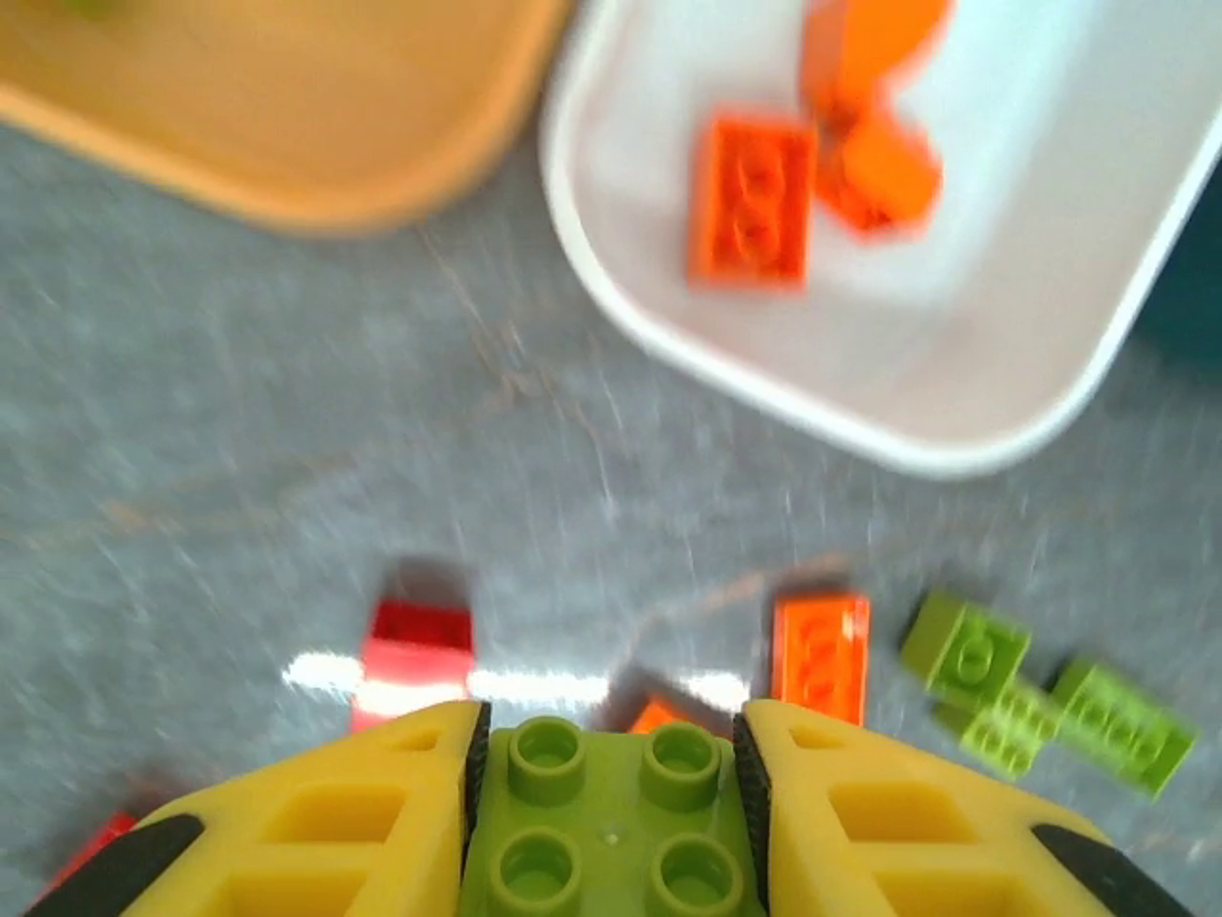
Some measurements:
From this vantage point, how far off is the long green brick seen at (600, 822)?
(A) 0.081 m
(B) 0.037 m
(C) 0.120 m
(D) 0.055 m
A
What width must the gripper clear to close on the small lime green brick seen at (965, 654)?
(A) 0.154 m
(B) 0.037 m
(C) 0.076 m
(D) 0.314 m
B
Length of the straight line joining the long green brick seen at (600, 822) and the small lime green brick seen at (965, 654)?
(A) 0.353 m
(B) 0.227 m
B
